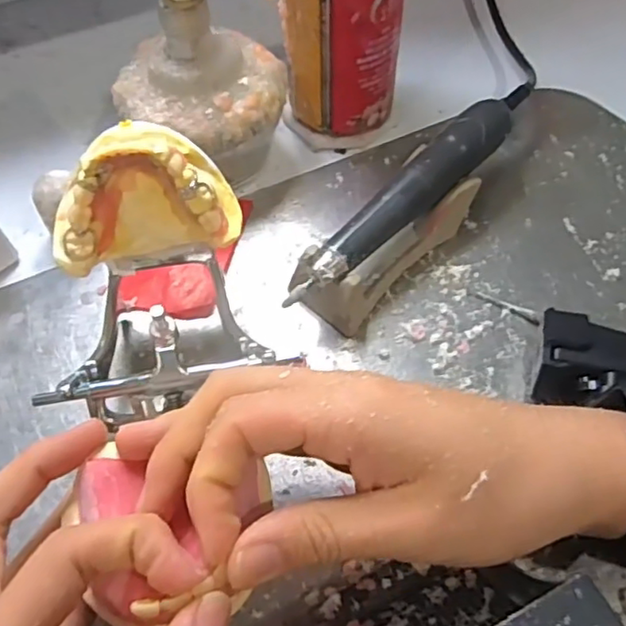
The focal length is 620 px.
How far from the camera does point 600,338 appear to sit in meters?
0.26

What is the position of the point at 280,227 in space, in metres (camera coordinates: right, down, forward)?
(-0.018, -0.049, 0.349)

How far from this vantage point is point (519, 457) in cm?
19.3

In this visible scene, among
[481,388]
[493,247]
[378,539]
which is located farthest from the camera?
[493,247]

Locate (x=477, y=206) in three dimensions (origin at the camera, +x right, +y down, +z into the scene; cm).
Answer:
(9.5, -6.2, 35.1)

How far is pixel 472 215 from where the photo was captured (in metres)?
0.35

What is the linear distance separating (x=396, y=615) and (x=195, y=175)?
0.613 ft

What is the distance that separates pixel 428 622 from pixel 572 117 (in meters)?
0.32

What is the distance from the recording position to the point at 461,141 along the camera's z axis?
0.32 meters

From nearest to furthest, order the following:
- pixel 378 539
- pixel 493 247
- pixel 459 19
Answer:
1. pixel 378 539
2. pixel 493 247
3. pixel 459 19

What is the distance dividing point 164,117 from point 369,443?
20.6 cm

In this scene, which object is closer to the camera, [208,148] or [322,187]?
[208,148]

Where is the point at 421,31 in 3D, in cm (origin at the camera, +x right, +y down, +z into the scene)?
(8.0, -20.9, 44.5)

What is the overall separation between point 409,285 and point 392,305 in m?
0.02

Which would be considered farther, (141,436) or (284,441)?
(141,436)

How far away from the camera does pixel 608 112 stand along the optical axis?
1.290ft

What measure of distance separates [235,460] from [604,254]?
24.2 cm

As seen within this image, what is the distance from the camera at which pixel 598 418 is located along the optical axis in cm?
21.2

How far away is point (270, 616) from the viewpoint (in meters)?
0.25

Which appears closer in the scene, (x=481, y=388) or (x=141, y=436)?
(x=141, y=436)

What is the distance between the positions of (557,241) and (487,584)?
19.1 cm

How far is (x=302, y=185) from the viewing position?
366 mm

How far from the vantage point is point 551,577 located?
250 millimetres
